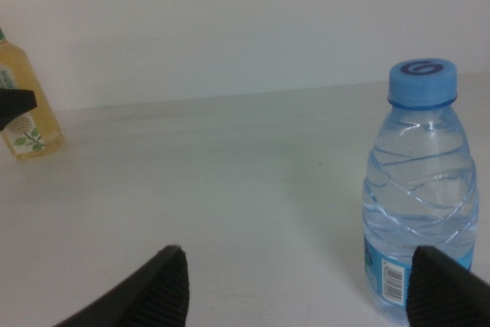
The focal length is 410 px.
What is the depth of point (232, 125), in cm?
55.1
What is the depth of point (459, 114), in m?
0.497
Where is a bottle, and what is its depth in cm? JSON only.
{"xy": [419, 195], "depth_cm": 20.6}
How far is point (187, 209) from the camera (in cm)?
40.5
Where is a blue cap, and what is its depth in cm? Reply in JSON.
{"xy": [424, 77], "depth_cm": 18.5}
